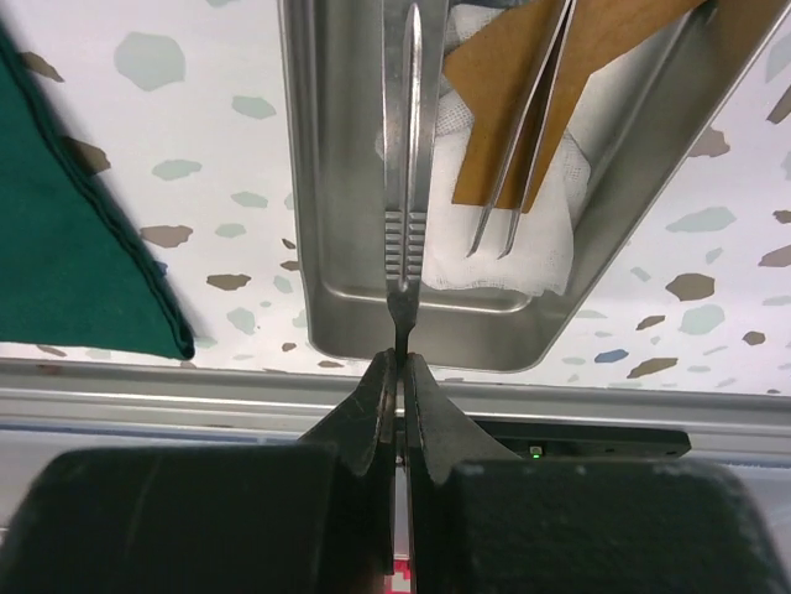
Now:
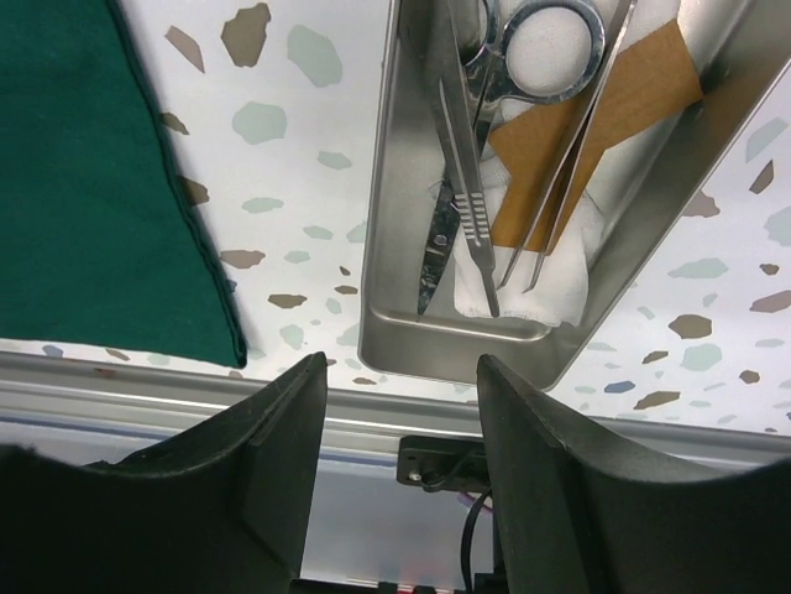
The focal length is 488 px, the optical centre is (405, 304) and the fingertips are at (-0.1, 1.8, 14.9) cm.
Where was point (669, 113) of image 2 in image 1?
[671, 18]
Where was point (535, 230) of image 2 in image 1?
[506, 182]
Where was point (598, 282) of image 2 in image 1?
[586, 242]
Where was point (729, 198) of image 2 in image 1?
[742, 131]
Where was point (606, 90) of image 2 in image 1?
out of view
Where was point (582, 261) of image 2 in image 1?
[566, 218]
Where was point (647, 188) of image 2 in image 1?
[643, 122]
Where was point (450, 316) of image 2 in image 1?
[417, 289]
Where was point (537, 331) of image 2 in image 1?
[516, 301]
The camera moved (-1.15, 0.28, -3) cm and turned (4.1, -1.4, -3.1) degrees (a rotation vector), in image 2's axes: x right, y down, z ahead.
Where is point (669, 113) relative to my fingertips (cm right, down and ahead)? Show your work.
Same point in image 1: (671, 18)
Lens distortion: small
Without the rotation = (671, 18) rotated by (-4.1, 1.4, 3.1) degrees = (690, 74)
Parallax in y = 74 - 113 = -39 px
Pixels from centre = 74 - 304 = -230 px
Depth = (focal length * move down - pixels from centre * move ahead) / parallax = (488 * 0.28 - (-230) * (-3)) / (-39) = (136.64 - 690) / (-39) = -553.36 / (-39) = 14.2 cm
Right of the camera ~ 7.8 cm
Down from the camera ~ -5.7 cm
From the fingertips = (right, down, depth) - fingertips = (7.8, -5.7, 14.2) - (-0.1, 1.8, 14.9) = (7.9, -7.5, -0.7) cm
Between the fingers? no
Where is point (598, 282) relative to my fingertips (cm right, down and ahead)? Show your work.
Same point in image 1: (586, 242)
Lens distortion: small
Without the rotation = (586, 242) rotated by (-4.1, 1.4, 3.1) degrees = (601, 287)
Parallax in y = 287 - 282 = 5 px, too small to triangulate
Depth by eye ~ 18.4 cm
Right of the camera = (x - centre x) * depth / focal length = (598 - 405) * 18.4 / 488 = 7.3 cm
Down from the camera = (y - centre y) * depth / focal length = (282 - 304) * 18.4 / 488 = -0.8 cm
From the fingertips = (right, down, depth) - fingertips = (7.3, -0.8, 18.4) - (-0.1, 1.8, 14.9) = (7.4, -2.6, 3.5) cm
Between the fingers? no
